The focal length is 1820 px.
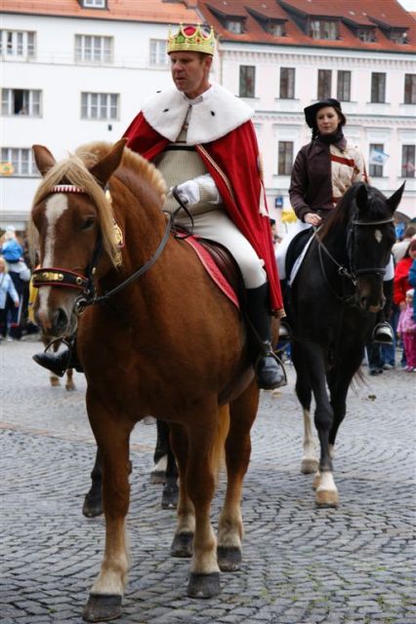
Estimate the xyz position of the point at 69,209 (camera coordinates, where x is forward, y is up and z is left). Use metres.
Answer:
(7.95, 0.45, 0.60)

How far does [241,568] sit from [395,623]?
1938mm

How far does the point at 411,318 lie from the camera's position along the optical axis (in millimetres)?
30729

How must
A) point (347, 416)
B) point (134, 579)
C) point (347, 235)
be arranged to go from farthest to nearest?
point (347, 416), point (347, 235), point (134, 579)

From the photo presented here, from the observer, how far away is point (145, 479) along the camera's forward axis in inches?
586

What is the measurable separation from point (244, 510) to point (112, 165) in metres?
5.08

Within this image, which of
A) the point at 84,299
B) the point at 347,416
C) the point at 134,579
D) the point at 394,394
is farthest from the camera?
the point at 394,394

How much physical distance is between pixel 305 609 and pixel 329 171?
786 cm

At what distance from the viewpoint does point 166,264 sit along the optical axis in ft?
30.0

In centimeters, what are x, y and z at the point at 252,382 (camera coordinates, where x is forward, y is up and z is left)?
(1132, -44, -28)

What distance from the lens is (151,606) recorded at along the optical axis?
29.4 feet

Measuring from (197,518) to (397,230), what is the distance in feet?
95.4

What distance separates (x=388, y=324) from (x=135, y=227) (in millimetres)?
7968

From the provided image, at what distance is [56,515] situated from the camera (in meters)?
12.6

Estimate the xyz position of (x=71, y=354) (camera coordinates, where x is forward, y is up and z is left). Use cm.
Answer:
(1084, -25, 81)

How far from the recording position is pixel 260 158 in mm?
10968

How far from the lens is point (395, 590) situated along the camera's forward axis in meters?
9.44

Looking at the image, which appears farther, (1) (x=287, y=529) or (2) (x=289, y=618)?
(1) (x=287, y=529)

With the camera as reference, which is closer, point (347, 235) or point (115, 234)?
point (115, 234)

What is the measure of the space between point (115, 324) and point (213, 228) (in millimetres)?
1688

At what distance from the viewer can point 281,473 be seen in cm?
1544

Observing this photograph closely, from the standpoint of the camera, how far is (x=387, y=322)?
16.8m

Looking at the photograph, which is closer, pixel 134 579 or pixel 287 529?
pixel 134 579
